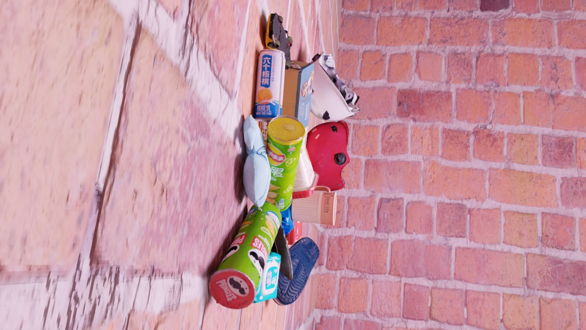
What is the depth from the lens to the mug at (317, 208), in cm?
108.2
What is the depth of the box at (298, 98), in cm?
103.6
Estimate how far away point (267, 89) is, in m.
0.789
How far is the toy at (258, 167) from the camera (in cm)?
76.0
